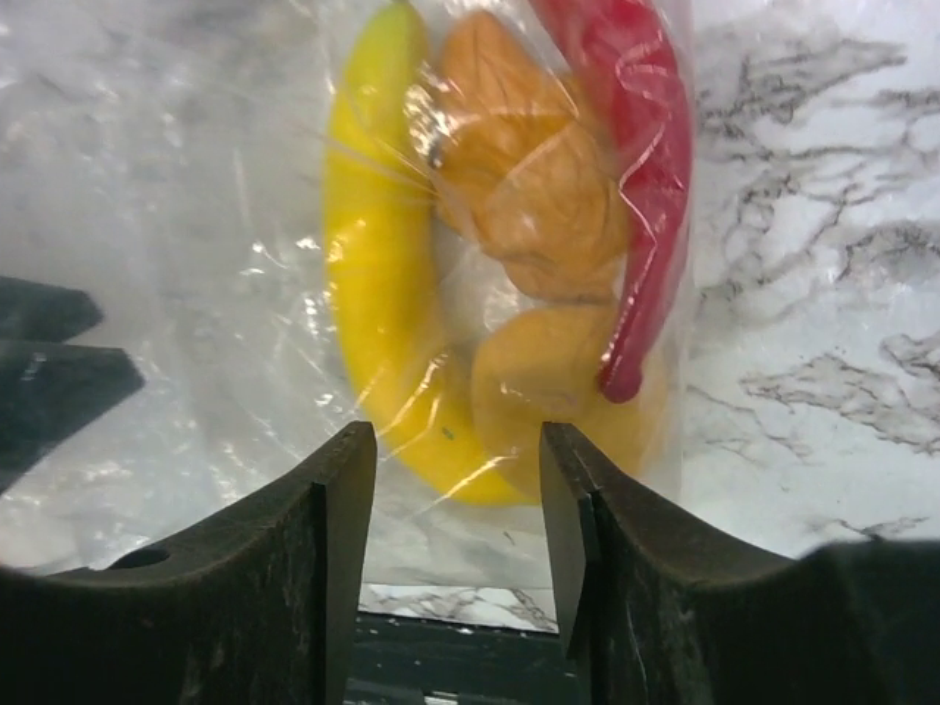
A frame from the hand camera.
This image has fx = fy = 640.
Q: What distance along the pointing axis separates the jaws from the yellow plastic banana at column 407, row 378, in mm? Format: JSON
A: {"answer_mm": 43}
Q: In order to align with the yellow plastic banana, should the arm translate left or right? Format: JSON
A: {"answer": "left"}
